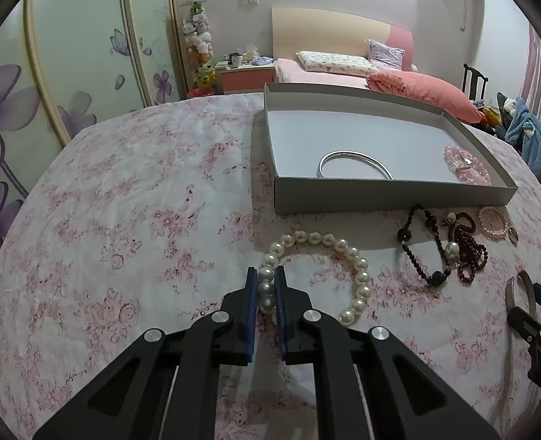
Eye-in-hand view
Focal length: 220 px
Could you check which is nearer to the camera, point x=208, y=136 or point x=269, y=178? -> Point x=269, y=178
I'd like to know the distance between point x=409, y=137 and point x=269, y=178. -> Roughly 21.1 cm
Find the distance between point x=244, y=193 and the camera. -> Roughly 17.2 cm
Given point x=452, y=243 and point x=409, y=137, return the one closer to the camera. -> Point x=452, y=243
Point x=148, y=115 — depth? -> Roughly 29.6 cm
